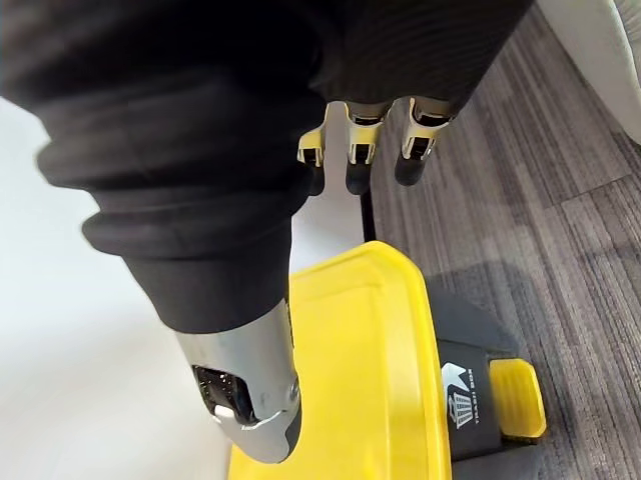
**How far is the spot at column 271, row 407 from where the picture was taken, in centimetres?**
7.6

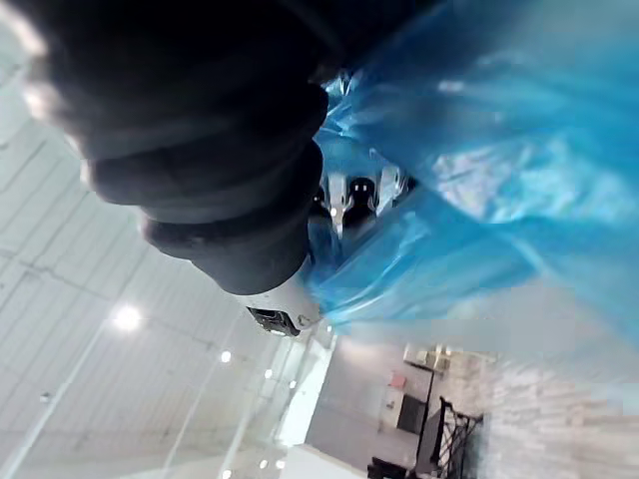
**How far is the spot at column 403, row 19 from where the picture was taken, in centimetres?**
8.0

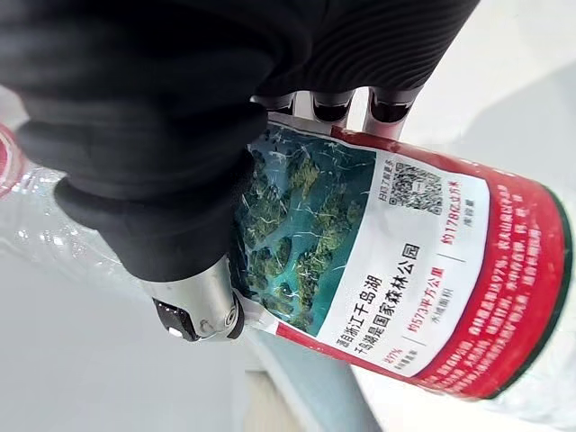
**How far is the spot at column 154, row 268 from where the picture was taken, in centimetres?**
6.3

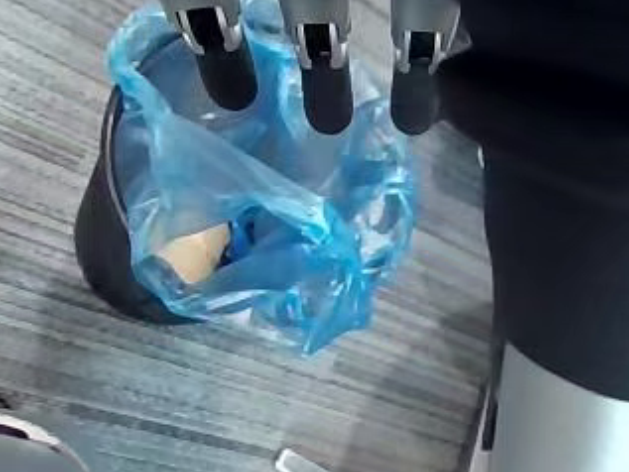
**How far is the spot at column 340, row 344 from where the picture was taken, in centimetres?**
68.9

